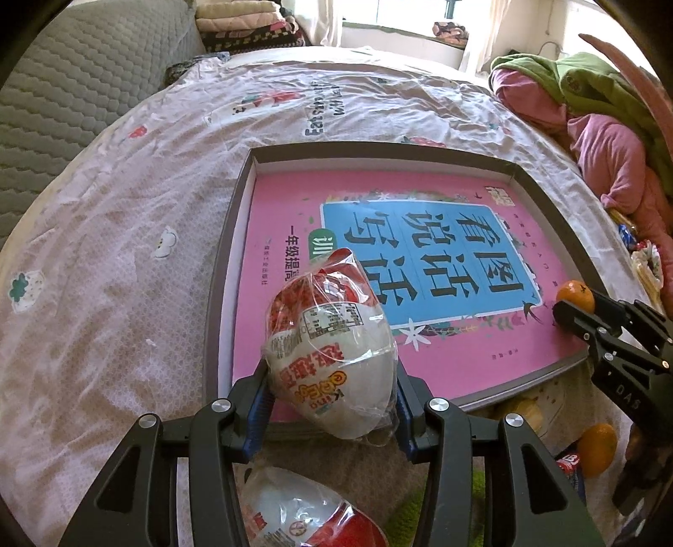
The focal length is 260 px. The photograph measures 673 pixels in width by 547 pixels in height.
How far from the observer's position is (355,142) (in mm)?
216

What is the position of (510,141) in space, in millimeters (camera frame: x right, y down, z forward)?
(322, -268, 333)

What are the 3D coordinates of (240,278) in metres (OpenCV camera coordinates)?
(-0.060, -0.006, 0.163)

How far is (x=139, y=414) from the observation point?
0.361 ft

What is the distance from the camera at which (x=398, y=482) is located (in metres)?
0.103

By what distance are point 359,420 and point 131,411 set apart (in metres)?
0.140

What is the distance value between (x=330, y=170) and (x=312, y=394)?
0.211 meters

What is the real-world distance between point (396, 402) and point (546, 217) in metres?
0.270

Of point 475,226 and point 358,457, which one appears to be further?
point 475,226

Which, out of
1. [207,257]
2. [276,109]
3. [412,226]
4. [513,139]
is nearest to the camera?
[207,257]

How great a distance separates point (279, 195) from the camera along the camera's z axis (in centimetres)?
20.9

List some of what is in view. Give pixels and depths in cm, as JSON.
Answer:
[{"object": "tray", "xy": [219, 295], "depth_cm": 13.2}, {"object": "wrapped snack egg", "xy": [332, 354], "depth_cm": 7.6}]

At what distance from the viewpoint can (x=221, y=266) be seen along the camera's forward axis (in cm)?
13.9

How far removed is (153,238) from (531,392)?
30.4cm

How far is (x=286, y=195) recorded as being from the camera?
209mm

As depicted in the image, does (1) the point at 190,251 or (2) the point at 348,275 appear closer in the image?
(2) the point at 348,275

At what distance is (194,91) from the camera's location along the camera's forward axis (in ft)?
1.291

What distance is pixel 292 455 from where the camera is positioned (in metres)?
0.112
